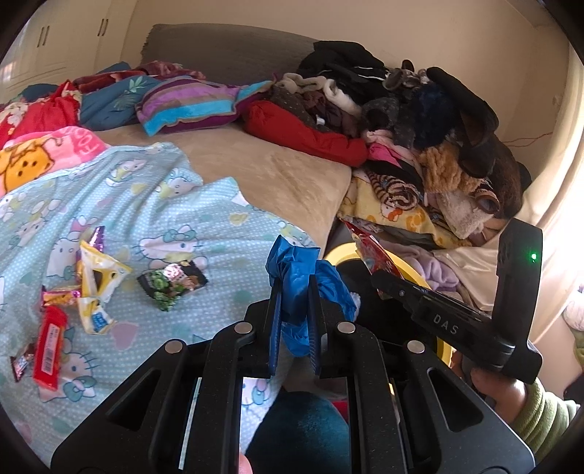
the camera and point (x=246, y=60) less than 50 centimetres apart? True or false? false
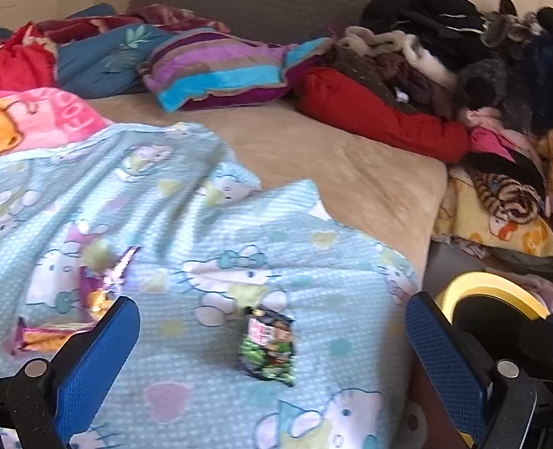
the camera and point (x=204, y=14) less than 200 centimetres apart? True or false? true
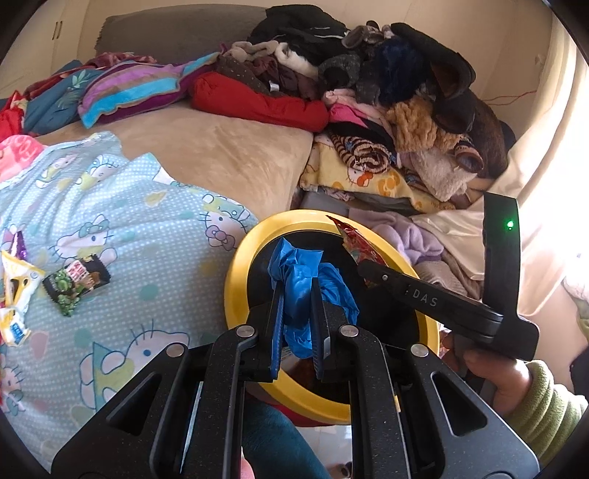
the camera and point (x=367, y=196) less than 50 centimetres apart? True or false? false
